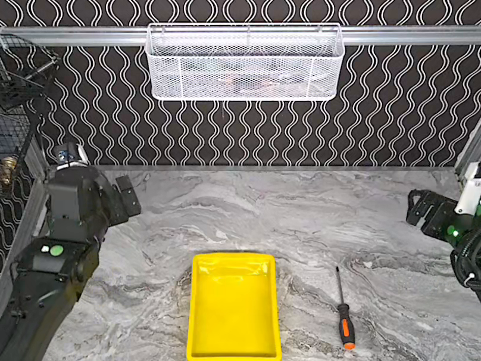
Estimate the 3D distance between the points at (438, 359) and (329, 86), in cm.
59.6
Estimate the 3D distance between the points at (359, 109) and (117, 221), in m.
0.714
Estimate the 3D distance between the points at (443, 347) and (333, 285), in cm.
25.0
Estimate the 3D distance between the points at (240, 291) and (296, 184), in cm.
35.0
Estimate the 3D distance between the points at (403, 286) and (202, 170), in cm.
60.0
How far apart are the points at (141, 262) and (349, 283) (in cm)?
48.4
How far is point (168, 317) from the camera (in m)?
0.957
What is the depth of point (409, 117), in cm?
113.4
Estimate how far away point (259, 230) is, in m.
1.103
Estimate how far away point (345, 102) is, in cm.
111.6
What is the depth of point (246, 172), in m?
1.228
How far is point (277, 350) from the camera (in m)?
0.836
